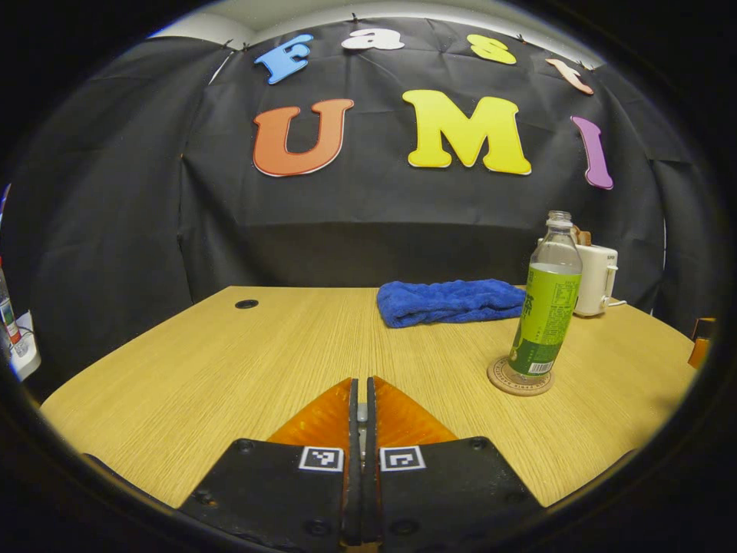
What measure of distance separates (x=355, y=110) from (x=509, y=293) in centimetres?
64.5

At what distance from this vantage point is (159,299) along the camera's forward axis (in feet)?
1.737

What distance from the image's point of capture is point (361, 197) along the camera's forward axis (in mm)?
568

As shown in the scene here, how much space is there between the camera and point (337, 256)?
23.74 inches

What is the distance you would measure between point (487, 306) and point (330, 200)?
17.56 inches

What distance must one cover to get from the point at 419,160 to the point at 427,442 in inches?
24.74

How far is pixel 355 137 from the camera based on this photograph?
21.47 inches

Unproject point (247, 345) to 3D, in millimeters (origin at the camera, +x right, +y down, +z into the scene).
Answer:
(-178, 115, 318)

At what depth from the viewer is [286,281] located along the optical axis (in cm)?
63.3

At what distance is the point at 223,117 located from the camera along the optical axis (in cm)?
53.0

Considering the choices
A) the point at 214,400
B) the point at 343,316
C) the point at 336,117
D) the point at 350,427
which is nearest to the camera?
the point at 350,427

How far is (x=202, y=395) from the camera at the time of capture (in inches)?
7.53

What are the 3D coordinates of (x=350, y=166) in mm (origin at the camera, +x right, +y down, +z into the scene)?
(-42, -314, 558)

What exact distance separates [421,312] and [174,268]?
2.321 ft

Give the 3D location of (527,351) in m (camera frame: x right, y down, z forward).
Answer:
(0.166, 0.086, 0.204)

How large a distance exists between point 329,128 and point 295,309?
1.760 feet

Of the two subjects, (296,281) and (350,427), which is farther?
(296,281)

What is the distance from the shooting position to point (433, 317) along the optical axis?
38.5cm

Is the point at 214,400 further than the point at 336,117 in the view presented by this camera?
No

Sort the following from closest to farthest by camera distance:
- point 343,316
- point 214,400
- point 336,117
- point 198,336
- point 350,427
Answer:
point 350,427 → point 214,400 → point 198,336 → point 343,316 → point 336,117

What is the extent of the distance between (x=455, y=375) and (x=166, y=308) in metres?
0.771

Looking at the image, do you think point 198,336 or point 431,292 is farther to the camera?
point 431,292

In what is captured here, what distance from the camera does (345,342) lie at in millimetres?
338
